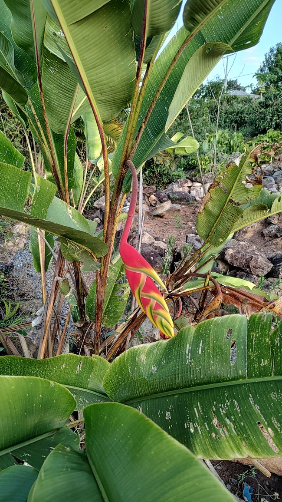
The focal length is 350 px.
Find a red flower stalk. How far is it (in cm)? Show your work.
Location: (143, 273)
Opposite edges: (127, 162), (166, 337)
Size in the image = √((166 − 127)² + (337 − 162)²) = 179 px
True size ≈ 45.0 cm
Depth = focal length × true size ÷ size in the image = 350 × 45.0 ÷ 179 = 88.0 cm
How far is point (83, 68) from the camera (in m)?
0.961
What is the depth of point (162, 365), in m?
1.040
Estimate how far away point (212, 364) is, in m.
0.992
